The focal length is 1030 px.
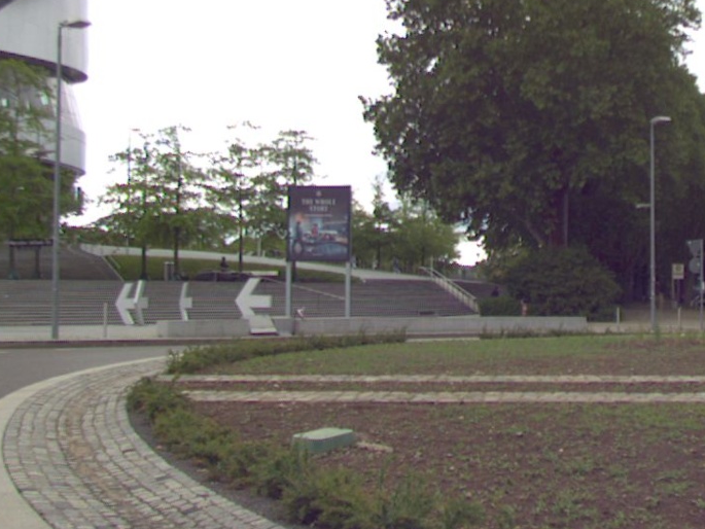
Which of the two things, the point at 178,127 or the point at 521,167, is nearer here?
the point at 521,167

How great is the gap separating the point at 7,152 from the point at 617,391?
198 ft

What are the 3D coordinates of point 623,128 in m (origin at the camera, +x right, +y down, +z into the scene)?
(14.45, -7.06, 53.16)

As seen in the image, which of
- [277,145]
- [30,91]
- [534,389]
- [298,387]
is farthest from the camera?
[277,145]

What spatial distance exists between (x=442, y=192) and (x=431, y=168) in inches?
275

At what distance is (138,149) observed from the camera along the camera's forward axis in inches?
2920

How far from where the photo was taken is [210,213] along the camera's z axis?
65.0 metres

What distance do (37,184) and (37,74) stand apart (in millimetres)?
6723

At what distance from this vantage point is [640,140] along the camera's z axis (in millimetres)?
48708

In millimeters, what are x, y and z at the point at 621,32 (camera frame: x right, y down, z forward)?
(14008, -11763, 51852)

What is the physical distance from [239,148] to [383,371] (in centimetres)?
6572

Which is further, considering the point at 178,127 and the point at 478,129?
the point at 178,127

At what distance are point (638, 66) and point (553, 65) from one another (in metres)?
5.04

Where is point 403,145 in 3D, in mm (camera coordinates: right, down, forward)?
(2883, -6213, 55155)

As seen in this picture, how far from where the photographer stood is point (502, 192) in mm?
49511

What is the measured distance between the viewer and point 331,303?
2440 inches

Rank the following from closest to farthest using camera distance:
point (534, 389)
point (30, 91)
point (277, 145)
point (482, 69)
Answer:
point (534, 389) < point (482, 69) < point (30, 91) < point (277, 145)

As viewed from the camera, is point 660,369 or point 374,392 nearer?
point 374,392

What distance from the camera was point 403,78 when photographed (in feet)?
173

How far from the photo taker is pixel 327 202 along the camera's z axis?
50017 mm

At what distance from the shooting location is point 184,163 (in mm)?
65080

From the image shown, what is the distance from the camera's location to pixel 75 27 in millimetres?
28314

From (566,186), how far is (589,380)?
43.7 meters
